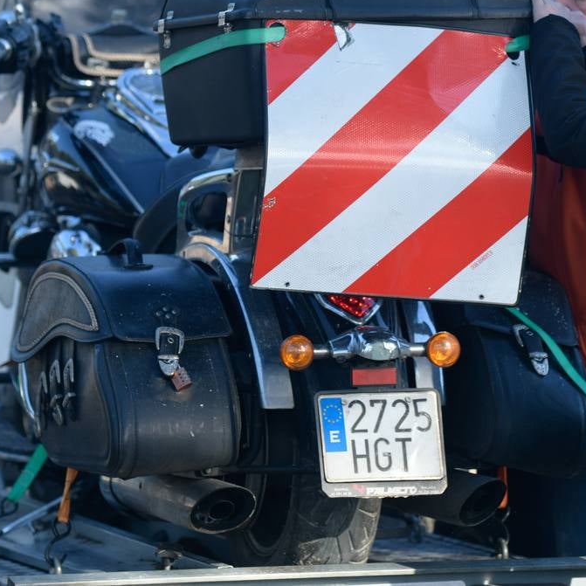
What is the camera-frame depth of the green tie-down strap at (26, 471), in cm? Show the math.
Opposite edges: (44, 448), (11, 501)
Physical span across the line of sight: about 13.9 cm
Span in pixels = sqrt((44 - 11)^2 + (501 - 448)^2) = 62 px
Focal length: about 3350 px
Depth = focal length * physical span / span in pixels = 3350 * 13.9 / 62 = 751.0 cm
